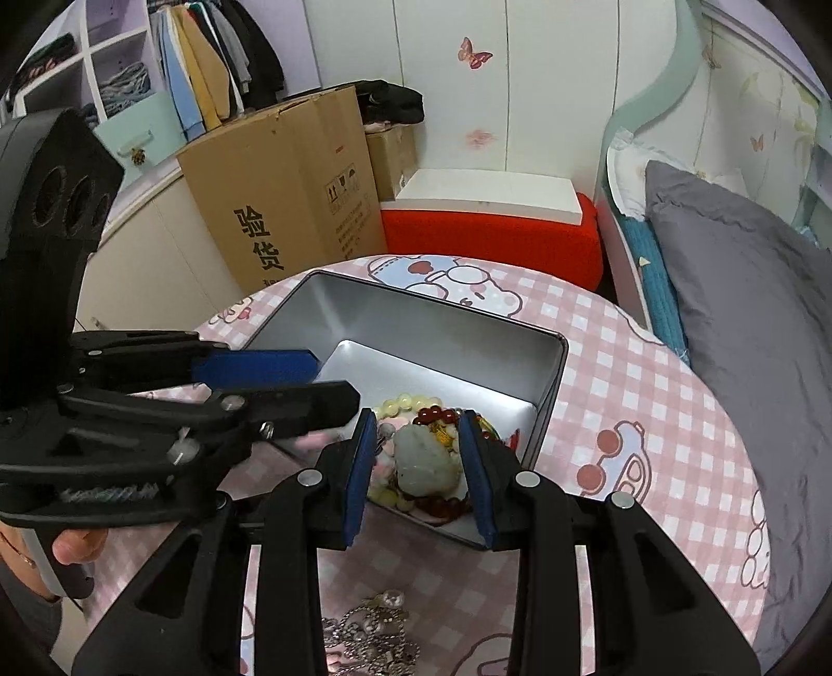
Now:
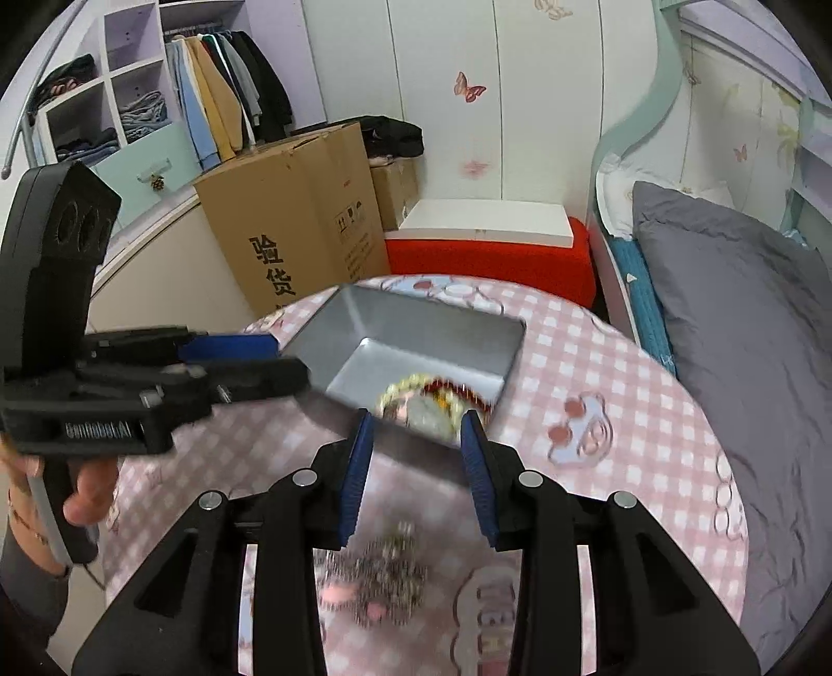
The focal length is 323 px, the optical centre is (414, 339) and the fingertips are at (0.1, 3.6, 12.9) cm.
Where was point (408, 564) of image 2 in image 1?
[396, 640]
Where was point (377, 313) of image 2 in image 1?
[360, 310]
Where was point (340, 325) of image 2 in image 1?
[314, 322]
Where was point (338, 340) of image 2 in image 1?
[313, 340]
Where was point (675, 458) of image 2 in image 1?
[713, 502]
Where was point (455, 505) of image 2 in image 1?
[455, 571]
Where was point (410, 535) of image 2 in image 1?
[399, 606]
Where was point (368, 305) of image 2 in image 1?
[349, 300]
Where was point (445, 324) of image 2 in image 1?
[450, 330]
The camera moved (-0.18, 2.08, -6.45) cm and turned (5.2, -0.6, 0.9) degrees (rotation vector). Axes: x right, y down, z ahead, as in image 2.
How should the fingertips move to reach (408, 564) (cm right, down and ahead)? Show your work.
In image 1: (396, 640)
Lens distortion: too large to triangulate
Depth: about 15.6 cm
Right of the camera: about -0.4 cm
Down from the camera: about 13.3 cm
Offset = (right, down, depth) - fingertips = (-0.4, 13.3, 15.6) - (0.1, 3.6, 12.9) = (-0.5, 9.7, 2.7) cm
Between the fingers? no
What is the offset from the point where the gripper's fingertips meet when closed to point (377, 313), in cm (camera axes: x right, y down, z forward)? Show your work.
In image 1: (360, 310)
Lens distortion: small
Corrected for the turn = (360, 310) rotated by (-5.2, 0.6, -0.9) degrees = (363, 340)
Disparity in y = 340 - 313 = 27 px
Pixels from centre = 340 - 339 = 1 px
Depth = (focal length * move down - pixels from centre * move ahead) / disparity = (323 * 2.08 - 1 * (-6.45)) / 27 = (671.84 - (-6.45)) / 27 = 678.29 / 27 = 25.1 cm
Right of the camera = (x - centre x) * depth / focal length = (377 - 414) * 25.1 / 323 = -2.9 cm
Down from the camera = (y - centre y) * depth / focal length = (313 - 339) * 25.1 / 323 = -2.0 cm
Offset = (right, down, depth) - fingertips = (-2.9, -2.0, 25.1) - (0.1, 3.6, 12.9) = (-3.0, -5.6, 12.2) cm
Between the fingers? no
